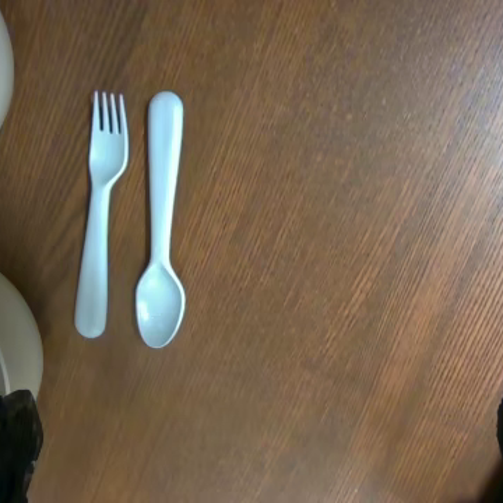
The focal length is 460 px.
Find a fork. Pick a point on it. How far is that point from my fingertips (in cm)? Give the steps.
Where the fingertips would meet: pixel (256, 416), depth ≈ 9.5 cm
Fork: pixel (108, 161), depth ≈ 29.0 cm
Forward = object depth - fingertip depth = 29.0 - 9.5 = 19.5 cm
Right of the fingertips ≈ -9.5 cm
Down from the fingertips ≈ -9.1 cm
Total distance = sqrt(forward^2 + right^2 + down^2) = sqrt(19.5^2 + (-9.5)^2 + (-9.1)^2) = 23.5 cm
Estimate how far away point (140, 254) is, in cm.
30.1
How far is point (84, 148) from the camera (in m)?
0.295
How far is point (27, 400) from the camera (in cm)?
9.2
